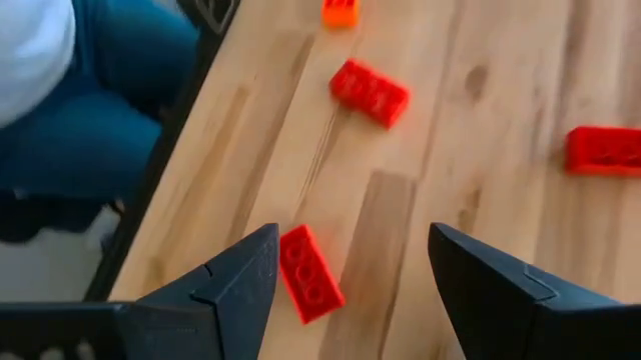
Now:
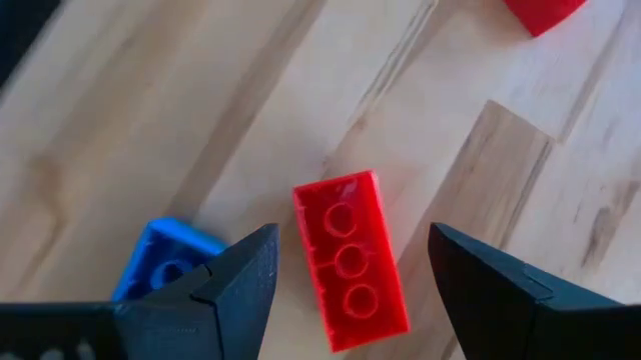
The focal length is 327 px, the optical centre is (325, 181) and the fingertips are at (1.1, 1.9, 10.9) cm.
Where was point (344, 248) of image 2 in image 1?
[299, 267]
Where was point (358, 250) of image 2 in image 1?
[307, 268]
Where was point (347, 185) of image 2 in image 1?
[295, 235]
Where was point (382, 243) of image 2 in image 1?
[318, 261]
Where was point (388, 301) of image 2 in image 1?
[328, 291]
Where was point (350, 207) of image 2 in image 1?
[298, 245]
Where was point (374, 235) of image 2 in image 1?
[313, 257]
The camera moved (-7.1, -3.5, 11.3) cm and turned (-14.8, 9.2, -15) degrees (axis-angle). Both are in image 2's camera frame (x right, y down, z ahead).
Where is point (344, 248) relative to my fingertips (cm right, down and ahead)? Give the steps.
Match in image 1: (299, 267)
Lens distortion: small
Corrected for the turn = (299, 267) rotated by (14.8, -9.2, 15) degrees = (236, 166)
Disparity in x = 236 - 344 = -108 px
Pixels from centre = 236 - 325 = -89 px
Depth = (focal length × move right - pixels from centre × move ahead) / disparity = (327 × (-7.1) - (-89) × 11.3) / (-108) = (-2321.7 - (-1005.7)) / (-108) = -1316 / (-108) = 12.2 cm
Right of the camera = (x - centre x) × depth / focal length = (344 - 325) × 12.2 / 327 = 0.7 cm
Down from the camera = (y - centre y) × depth / focal length = (248 - 181) × 12.2 / 327 = 2.5 cm
Offset = (right, down, depth) - fingertips = (0.7, 2.5, 12.2) - (1.1, 1.9, 10.9) = (-0.4, 0.6, 1.3) cm
Would the fingertips close on that exact spot? maybe
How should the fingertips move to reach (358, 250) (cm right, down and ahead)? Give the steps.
Match in image 1: (307, 268)
Lens distortion: small
Corrected for the turn = (307, 268) rotated by (14.8, -9.2, 15) degrees = (244, 169)
Disparity in x = 244 - 358 = -114 px
Pixels from centre = 244 - 325 = -81 px
Depth = (focal length × move right - pixels from centre × move ahead) / disparity = (327 × (-7.1) - (-81) × 11.3) / (-114) = (-2321.7 - (-915.3)) / (-114) = -1406.4 / (-114) = 12.3 cm
Right of the camera = (x - centre x) × depth / focal length = (358 - 325) × 12.3 / 327 = 1.2 cm
Down from the camera = (y - centre y) × depth / focal length = (250 - 181) × 12.3 / 327 = 2.6 cm
Offset = (right, down, depth) - fingertips = (1.2, 2.6, 12.3) - (1.1, 1.9, 10.9) = (0.1, 0.7, 1.4) cm
Would the fingertips close on that exact spot? maybe
